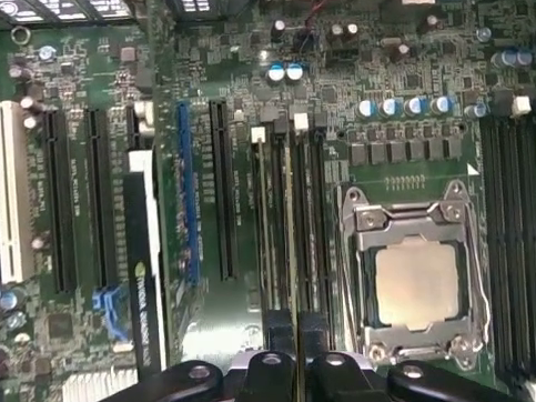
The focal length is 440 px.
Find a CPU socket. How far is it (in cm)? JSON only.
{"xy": [418, 299], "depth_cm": 22.6}
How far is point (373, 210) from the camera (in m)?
0.228
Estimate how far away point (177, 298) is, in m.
0.167
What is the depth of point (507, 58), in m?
0.229
